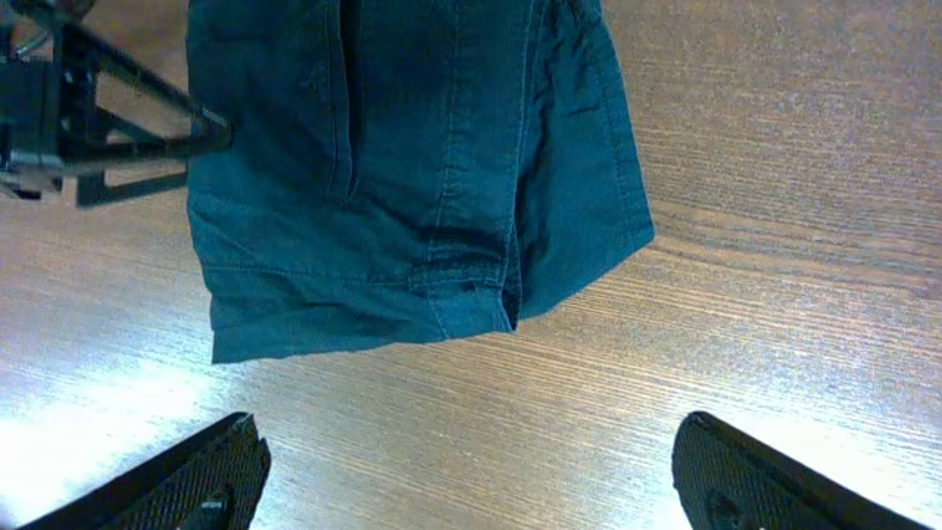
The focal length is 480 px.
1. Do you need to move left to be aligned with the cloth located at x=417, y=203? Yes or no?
yes
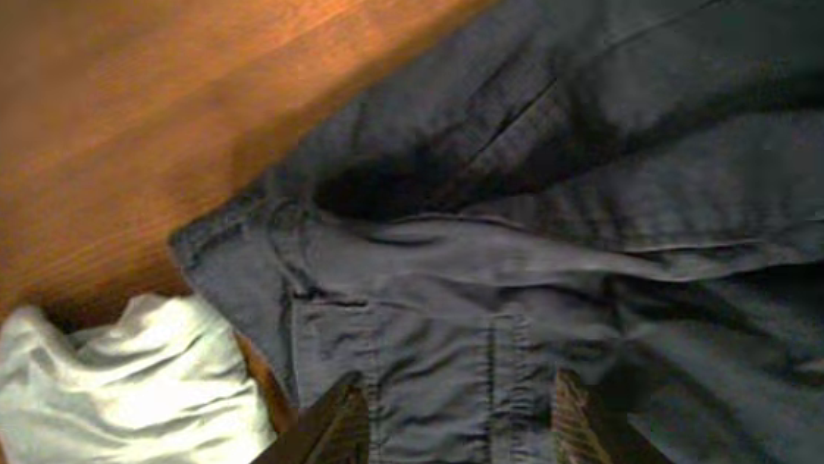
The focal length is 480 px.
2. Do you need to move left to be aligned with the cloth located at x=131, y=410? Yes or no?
yes
